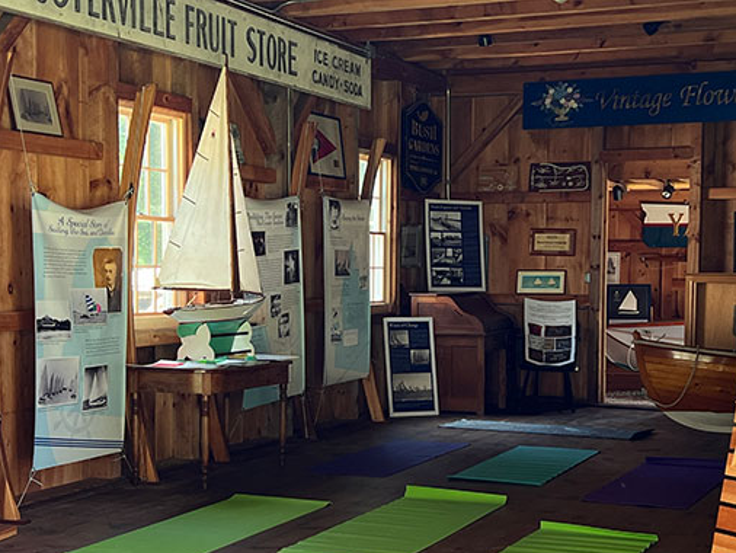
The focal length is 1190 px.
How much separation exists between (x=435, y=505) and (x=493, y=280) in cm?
559

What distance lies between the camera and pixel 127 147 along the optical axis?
720 centimetres

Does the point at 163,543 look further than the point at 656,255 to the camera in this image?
No

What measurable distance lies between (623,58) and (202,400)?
19.3 ft

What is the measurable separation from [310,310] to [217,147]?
9.25 ft

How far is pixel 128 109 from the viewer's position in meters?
7.56

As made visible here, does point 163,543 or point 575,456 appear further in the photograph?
point 575,456

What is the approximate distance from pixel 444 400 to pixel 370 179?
2279 millimetres

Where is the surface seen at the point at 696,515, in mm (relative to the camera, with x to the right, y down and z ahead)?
(1782, 1299, 6420)

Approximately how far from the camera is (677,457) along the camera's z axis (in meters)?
8.33

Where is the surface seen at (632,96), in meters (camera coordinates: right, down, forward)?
(2.44, -1.66, 11.11)

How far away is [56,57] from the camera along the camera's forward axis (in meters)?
6.82

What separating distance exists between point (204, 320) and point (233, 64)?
160 centimetres

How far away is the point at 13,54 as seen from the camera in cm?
639

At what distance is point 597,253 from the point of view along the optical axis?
11561 mm

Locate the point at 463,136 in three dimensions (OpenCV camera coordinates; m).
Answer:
(0.96, -1.41, 12.12)

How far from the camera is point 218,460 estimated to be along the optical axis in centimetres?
806

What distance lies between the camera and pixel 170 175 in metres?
7.93

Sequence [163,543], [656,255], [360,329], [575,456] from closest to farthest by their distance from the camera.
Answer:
[163,543], [575,456], [360,329], [656,255]

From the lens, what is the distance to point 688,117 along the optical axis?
10.9 m

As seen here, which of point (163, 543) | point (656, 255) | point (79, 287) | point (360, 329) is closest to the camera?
point (163, 543)

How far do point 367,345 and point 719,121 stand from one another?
3.80 meters
